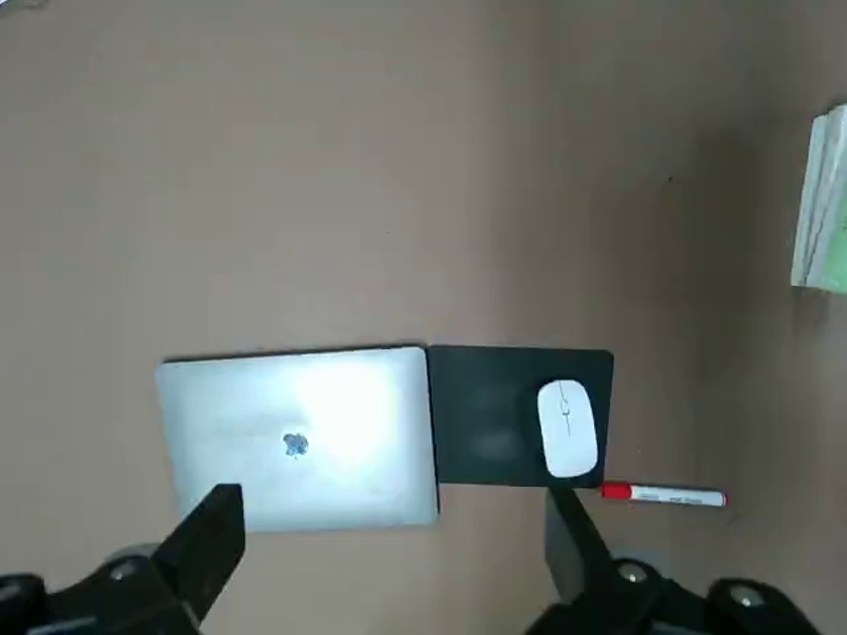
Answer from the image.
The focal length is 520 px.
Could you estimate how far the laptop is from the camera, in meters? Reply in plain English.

In this image, the depth of the laptop is roughly 0.579 m.

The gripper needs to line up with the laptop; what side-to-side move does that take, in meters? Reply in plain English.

The arm's lateral step to align the jaws with the laptop is 0.115 m to the left.

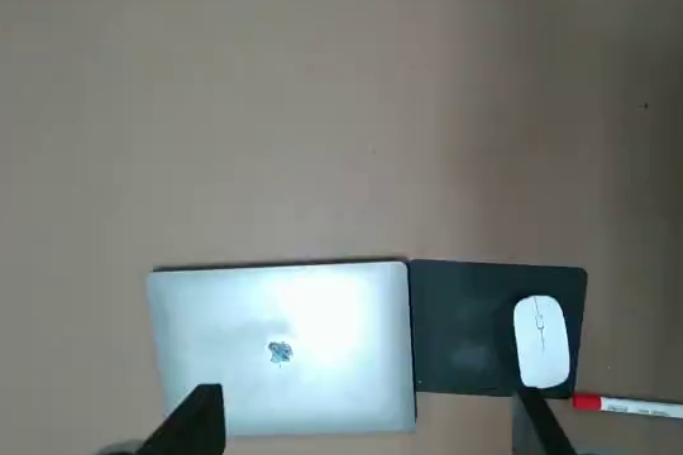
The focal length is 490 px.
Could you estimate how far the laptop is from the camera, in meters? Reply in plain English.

In this image, the depth of the laptop is roughly 0.575 m.

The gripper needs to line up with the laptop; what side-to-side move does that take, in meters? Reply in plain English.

The arm's lateral step to align the jaws with the laptop is 0.109 m to the left.

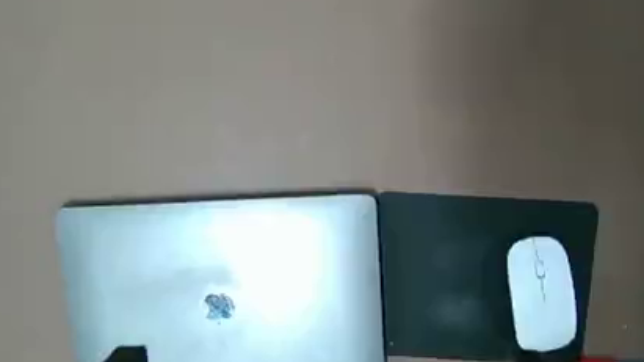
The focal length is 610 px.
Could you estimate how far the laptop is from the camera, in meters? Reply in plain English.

In this image, the depth of the laptop is roughly 0.578 m.

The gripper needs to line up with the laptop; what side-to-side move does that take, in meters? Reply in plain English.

The arm's lateral step to align the jaws with the laptop is 0.109 m to the left.

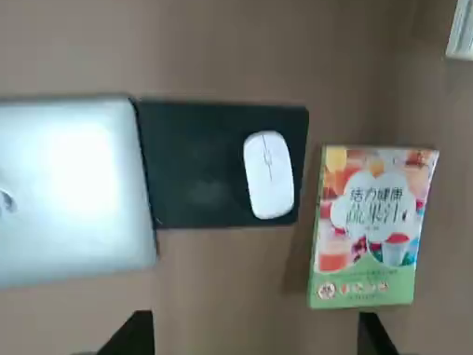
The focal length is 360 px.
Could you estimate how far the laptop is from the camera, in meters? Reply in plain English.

In this image, the depth of the laptop is roughly 0.408 m.

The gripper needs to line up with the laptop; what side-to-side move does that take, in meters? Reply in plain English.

The arm's lateral step to align the jaws with the laptop is 0.239 m to the left.

